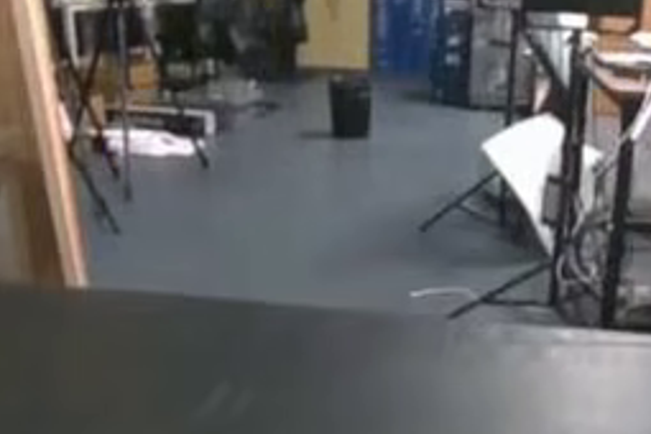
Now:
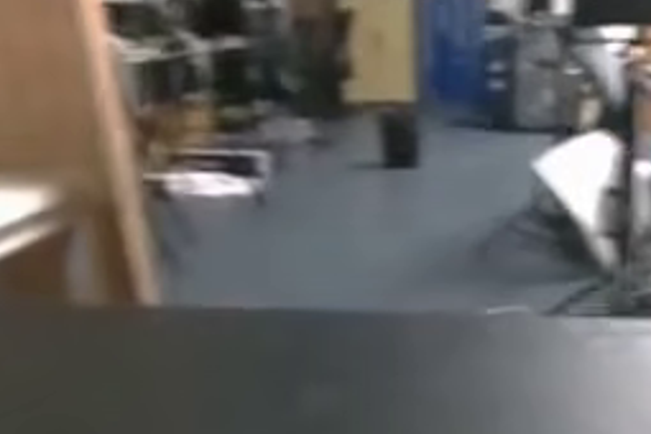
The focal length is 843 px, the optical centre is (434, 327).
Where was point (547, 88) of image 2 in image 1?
[500, 66]
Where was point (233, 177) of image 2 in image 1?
[178, 137]
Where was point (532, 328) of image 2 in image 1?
[446, 329]
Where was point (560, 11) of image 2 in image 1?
out of view
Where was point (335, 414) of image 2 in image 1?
[238, 413]
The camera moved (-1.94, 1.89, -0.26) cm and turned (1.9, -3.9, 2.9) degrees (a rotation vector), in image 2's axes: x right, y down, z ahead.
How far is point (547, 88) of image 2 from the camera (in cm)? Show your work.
In image 1: (500, 66)
Lens distortion: small
With the camera's turn undone = (500, 66) rotated by (-1.9, 3.9, -2.9) degrees = (545, 90)
Disparity in x = 545 - 547 = -2 px, too small to triangulate
Depth ~ 631.9 cm
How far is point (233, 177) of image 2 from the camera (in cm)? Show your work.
In image 1: (178, 137)
Lens distortion: small
With the camera's turn undone = (178, 137) rotated by (-1.9, 3.9, -2.9) degrees = (233, 181)
Disparity in y = 181 - 177 = 4 px, too small to triangulate
Depth ~ 481.9 cm
